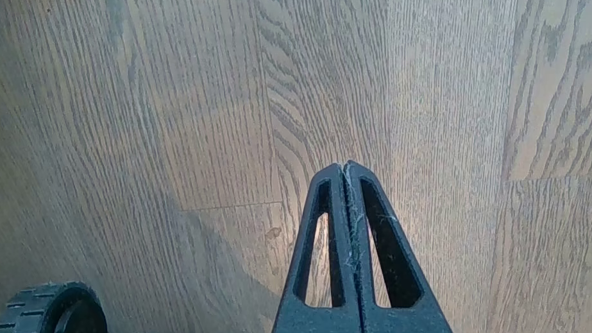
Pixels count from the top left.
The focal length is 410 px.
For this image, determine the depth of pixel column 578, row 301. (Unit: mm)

495

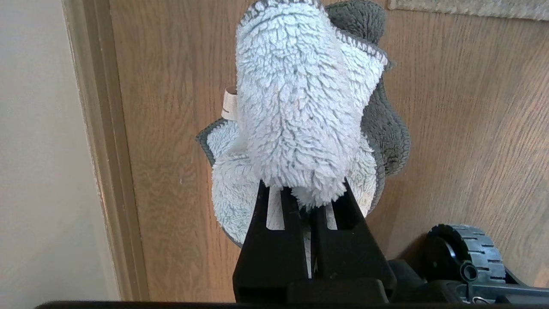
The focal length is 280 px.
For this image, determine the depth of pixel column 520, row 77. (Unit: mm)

430

